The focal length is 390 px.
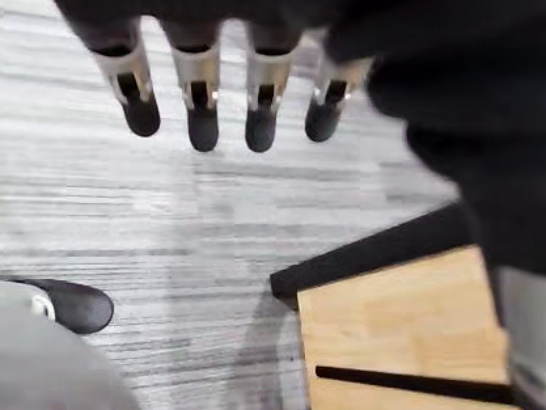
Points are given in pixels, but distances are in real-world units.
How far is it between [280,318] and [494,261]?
0.530 meters

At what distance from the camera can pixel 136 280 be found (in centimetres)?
53.8

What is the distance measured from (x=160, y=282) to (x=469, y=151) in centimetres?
52.8

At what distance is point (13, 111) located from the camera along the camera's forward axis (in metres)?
0.558

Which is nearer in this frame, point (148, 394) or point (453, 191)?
point (148, 394)

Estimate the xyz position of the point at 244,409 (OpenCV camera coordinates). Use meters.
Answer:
(-0.040, 0.284, 0.532)

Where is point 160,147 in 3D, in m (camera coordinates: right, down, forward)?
(-0.177, -0.090, 0.617)

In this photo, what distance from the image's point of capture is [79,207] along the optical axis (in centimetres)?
54.4

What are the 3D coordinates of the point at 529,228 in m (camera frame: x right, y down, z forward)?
(0.045, 0.004, 0.073)

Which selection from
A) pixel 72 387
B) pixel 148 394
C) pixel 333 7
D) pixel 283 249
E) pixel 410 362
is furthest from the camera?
pixel 283 249

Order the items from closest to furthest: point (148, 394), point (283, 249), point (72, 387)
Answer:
point (72, 387) < point (148, 394) < point (283, 249)

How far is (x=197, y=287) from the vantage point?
0.564m

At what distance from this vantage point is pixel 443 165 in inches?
3.15

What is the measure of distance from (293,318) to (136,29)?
1.801ft

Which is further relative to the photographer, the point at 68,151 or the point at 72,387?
the point at 68,151

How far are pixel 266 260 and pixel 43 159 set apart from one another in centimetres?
35.6

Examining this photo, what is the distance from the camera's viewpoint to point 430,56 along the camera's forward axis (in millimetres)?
64

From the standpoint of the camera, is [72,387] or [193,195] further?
[193,195]

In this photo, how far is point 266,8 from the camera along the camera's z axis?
2.90 inches

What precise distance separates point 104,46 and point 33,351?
11.5cm

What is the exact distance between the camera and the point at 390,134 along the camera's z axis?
78.7 centimetres

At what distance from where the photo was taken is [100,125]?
1.951 feet

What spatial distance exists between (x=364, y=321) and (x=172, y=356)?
0.266 metres
